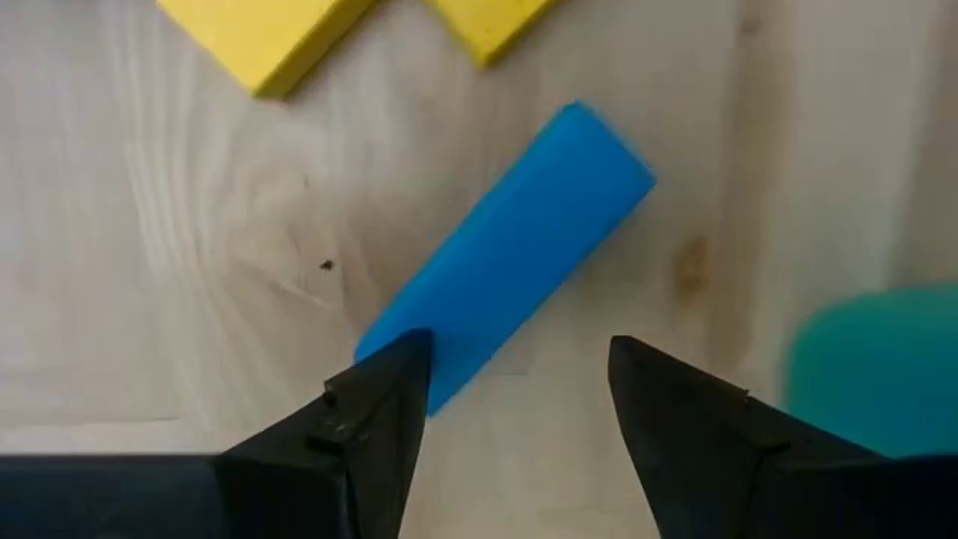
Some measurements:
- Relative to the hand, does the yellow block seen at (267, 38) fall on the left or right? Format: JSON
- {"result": "left"}
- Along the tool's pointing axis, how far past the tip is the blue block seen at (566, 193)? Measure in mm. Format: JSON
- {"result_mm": 7}
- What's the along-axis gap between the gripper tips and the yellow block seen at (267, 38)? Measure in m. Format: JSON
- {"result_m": 0.007}
